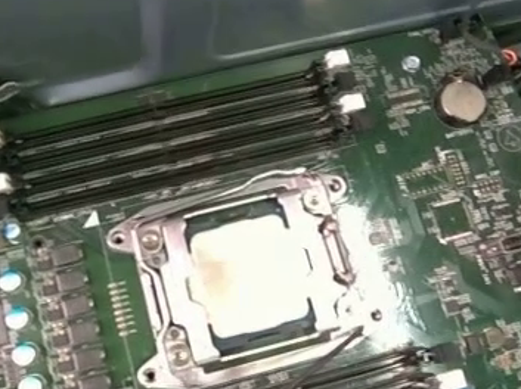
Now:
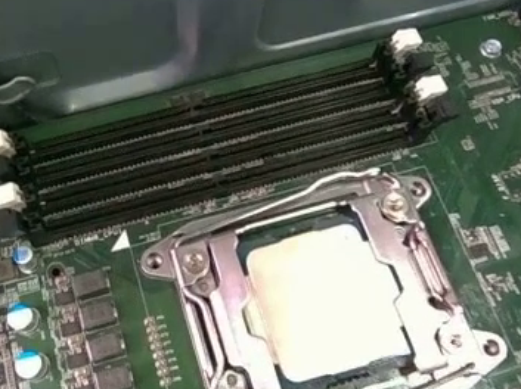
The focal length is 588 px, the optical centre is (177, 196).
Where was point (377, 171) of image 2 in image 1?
[303, 170]
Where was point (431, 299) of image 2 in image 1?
[335, 276]
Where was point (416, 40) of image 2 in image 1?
[345, 61]
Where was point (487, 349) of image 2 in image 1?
[373, 316]
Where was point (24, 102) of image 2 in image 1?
[12, 98]
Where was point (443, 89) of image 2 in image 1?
[361, 106]
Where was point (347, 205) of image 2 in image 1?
[275, 198]
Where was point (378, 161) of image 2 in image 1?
[306, 159]
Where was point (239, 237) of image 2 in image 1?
[187, 221]
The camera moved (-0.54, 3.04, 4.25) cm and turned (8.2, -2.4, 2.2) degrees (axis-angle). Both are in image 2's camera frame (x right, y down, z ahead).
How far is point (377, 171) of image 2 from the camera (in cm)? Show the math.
In image 1: (303, 170)
Lens distortion: small
Corrected for the turn = (303, 170) rotated by (-8.2, 2.4, -2.2) degrees = (330, 249)
Parallax in y = 249 - 171 = 78 px
Pixels from centre = 249 - 196 = 53 px
Depth = (focal length × move down - pixels from centre × move ahead) / parallax = (588 × 3.04 - 53 × 4.25) / 78 = (1787.52 - 225.25) / 78 = 1562.27 / 78 = 20.0 cm
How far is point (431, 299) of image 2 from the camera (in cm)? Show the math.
In image 1: (335, 276)
Lens distortion: small
Corrected for the turn = (335, 276) rotated by (-8.2, 2.4, -2.2) degrees = (372, 359)
Parallax in y = 359 - 299 = 60 px
Pixels from centre = 359 - 196 = 163 px
Depth = (focal length × move down - pixels from centre × move ahead) / parallax = (588 × 3.04 - 163 × 4.25) / 60 = (1787.52 - 692.75) / 60 = 1094.77 / 60 = 18.2 cm
